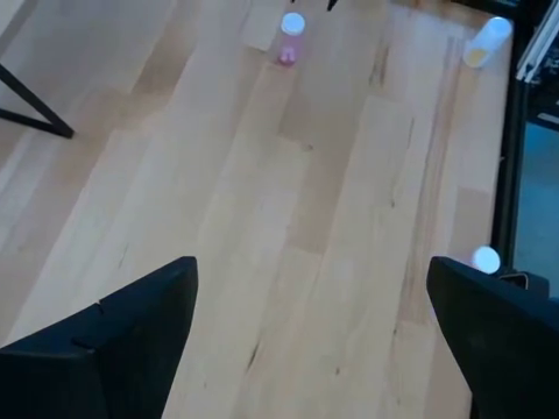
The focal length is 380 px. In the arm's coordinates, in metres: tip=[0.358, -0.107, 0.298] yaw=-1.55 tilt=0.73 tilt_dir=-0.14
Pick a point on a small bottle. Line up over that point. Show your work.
Small bottle: at (292, 22)
Spot straight below the gripper: (249, 336)
Error right in the picture ≈ 0.038 m
Error up in the picture ≈ 0.348 m
Picture right, in the arm's axes = (cos(yaw), sin(yaw)) = (cos(-1.55), sin(-1.55)) = (0.021, -1.000)
Picture up, in the arm's axes = (-sin(yaw), cos(yaw)) = (1.000, 0.021)
Move = error right · picture right + error up · picture up = 0.038 · (0.021, -1.000) + 0.348 · (1.000, 0.021) = (0.349, -0.031) m
New position = tip + move = (0.358, -0.107) + (0.349, -0.031) = (0.707, -0.138) m
Length of the move = √(0.349² + (-0.031)²) = 0.350 m
Lined up before the move (within 0.02 m)? 0.350 ≥ 0.02, so no
